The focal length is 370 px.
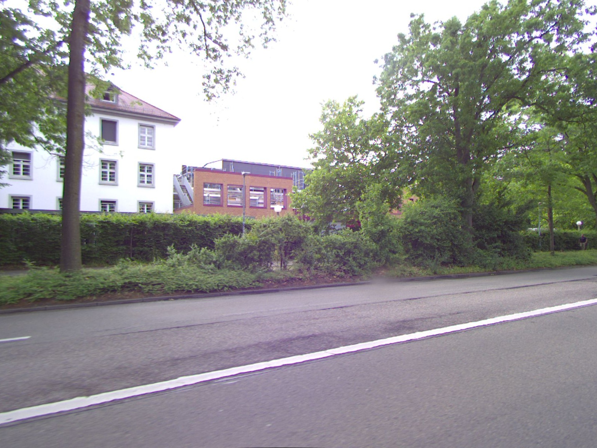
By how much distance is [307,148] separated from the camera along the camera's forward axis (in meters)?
28.1

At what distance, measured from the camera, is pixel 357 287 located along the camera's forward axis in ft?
35.7

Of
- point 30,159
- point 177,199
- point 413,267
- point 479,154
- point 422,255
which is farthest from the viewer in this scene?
point 177,199

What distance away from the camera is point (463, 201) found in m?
18.3

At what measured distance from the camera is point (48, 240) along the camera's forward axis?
17.2 meters

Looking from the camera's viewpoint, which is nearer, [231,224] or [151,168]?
[231,224]

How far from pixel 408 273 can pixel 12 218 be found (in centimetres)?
1633

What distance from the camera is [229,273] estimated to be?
1083 centimetres

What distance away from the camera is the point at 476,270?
1642cm

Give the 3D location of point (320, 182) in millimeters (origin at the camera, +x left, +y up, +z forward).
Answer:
(-1476, 2777, 25367)

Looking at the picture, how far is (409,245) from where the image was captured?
53.9 feet

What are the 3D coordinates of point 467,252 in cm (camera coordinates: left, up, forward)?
(-786, -127, 1740)

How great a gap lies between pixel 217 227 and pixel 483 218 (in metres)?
13.9

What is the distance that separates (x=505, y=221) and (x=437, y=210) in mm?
5255

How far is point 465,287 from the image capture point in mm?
10593

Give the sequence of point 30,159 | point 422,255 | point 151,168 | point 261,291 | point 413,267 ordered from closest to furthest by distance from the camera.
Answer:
point 261,291 → point 413,267 → point 422,255 → point 30,159 → point 151,168

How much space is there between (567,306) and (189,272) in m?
8.86

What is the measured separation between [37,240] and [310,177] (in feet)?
51.6

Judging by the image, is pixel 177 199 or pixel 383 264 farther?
pixel 177 199

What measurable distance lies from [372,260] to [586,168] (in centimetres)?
1868

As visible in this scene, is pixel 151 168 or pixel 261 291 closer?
pixel 261 291

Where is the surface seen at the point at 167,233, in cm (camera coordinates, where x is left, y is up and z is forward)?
(723, -52, 2003)

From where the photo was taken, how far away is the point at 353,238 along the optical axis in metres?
13.9
